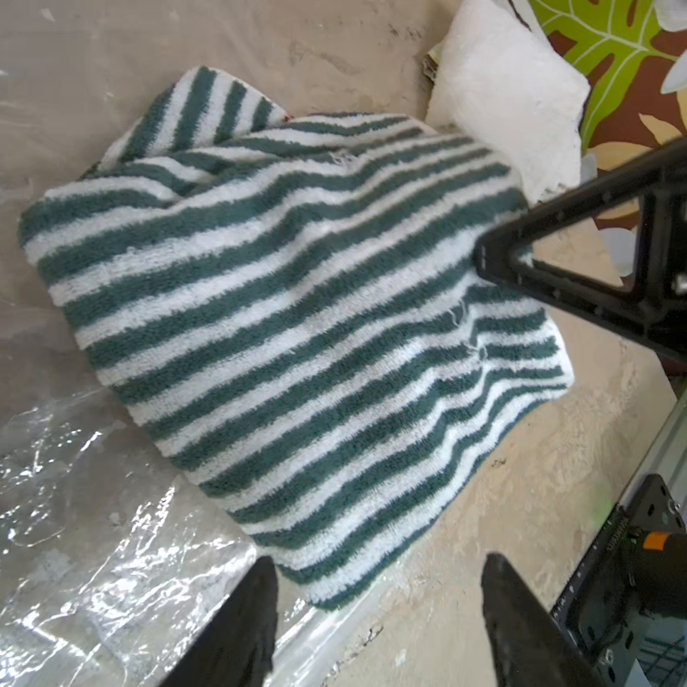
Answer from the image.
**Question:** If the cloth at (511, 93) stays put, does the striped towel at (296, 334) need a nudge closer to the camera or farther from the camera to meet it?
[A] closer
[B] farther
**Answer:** [B] farther

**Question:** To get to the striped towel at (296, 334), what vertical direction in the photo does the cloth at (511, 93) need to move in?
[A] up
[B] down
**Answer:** [B] down

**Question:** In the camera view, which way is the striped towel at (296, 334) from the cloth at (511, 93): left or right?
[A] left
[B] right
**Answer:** [A] left

